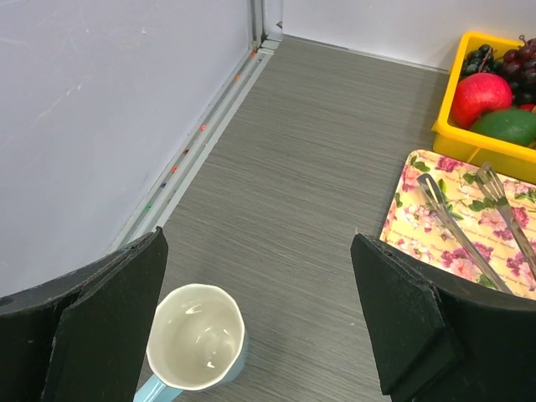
measured fingertip distance to the cup: 0.255 m
